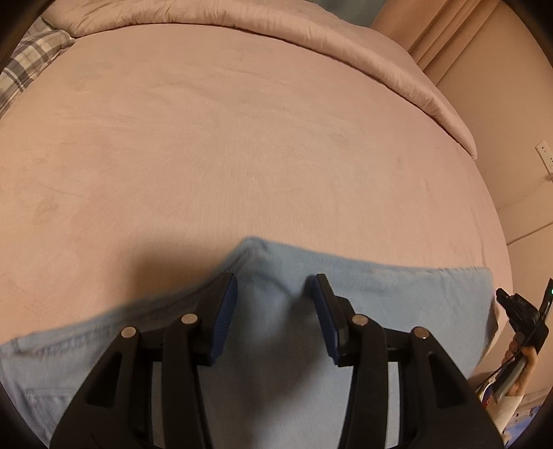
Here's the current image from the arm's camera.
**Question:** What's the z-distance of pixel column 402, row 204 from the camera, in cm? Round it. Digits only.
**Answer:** 22

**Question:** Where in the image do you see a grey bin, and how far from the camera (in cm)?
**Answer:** Can't see any grey bin

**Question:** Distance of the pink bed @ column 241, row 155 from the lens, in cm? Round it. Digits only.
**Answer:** 17

